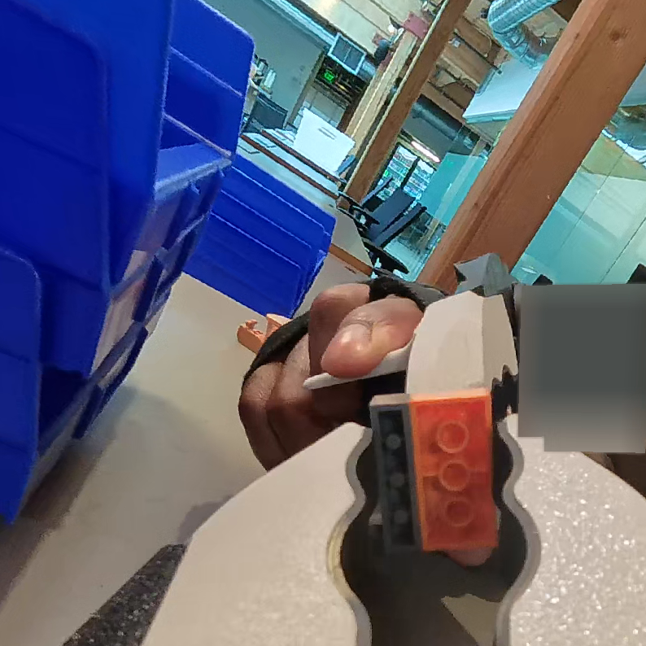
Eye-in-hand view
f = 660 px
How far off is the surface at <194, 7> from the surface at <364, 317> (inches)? 8.4
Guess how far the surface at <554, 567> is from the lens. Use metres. 0.079
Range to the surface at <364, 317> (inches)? 7.9
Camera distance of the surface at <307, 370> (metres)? 0.247
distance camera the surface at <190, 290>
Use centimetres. 59.1
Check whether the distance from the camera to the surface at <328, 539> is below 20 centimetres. Yes.
